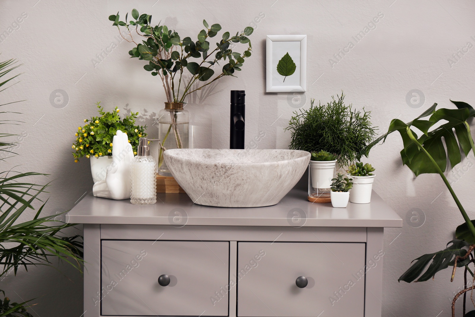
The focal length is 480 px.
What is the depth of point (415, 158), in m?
1.605
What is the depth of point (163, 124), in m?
1.538
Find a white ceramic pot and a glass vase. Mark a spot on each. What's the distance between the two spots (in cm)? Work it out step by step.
White ceramic pot: pixel (322, 173), depth ≈ 139.6 cm
Glass vase: pixel (172, 131), depth ≈ 152.5 cm
Gap in the image plane ≈ 46.5 cm
Depth gap = 152.5 - 139.6 = 12.9 cm
Straight-line distance = √(gap in the image plane² + depth gap²) = √(46.5² + 12.9²) = 48.3 cm
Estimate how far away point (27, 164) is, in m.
1.668
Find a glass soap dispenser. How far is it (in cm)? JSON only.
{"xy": [143, 176], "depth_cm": 134.2}
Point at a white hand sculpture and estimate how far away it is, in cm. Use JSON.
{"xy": [117, 171], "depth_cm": 138.1}
